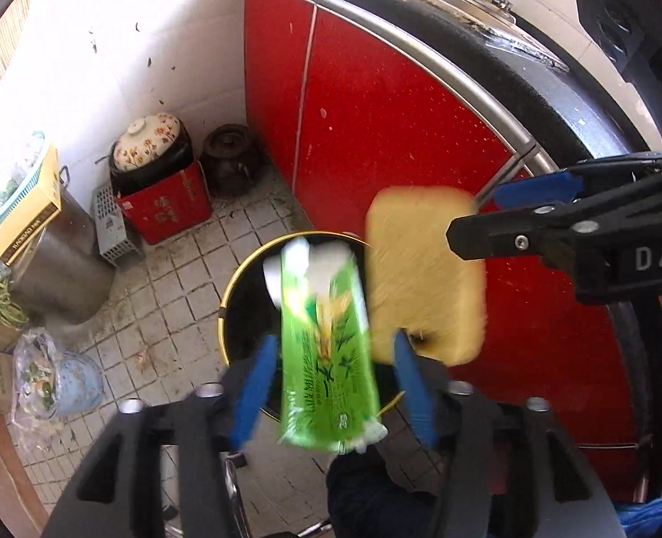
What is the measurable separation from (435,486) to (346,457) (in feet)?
1.40

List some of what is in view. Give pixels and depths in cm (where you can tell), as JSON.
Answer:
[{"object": "floral pot", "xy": [147, 142], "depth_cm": 56.0}, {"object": "dark jar", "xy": [231, 155], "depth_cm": 75.5}, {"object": "sponge", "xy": [425, 272]}, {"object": "green drink carton", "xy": [325, 349]}]

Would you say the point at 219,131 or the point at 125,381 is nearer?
the point at 125,381

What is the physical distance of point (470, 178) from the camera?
10.52 inches

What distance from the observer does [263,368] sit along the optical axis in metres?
0.10

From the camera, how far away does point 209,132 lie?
2.744 feet

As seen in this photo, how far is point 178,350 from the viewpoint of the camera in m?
0.71

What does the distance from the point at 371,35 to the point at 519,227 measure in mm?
342

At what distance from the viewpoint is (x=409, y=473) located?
671 mm

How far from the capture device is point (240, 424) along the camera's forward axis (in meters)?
0.07

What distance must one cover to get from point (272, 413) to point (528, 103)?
377 millimetres

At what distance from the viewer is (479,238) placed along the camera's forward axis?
3.85 inches

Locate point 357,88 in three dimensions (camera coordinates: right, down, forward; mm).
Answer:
(39, -267, 348)

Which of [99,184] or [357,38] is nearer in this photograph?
[357,38]

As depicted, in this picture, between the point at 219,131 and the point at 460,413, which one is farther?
the point at 219,131

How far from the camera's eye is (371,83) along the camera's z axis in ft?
1.04

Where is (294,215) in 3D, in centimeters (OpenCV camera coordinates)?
(-12.7, -18.3, 93.8)

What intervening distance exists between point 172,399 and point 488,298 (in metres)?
0.83
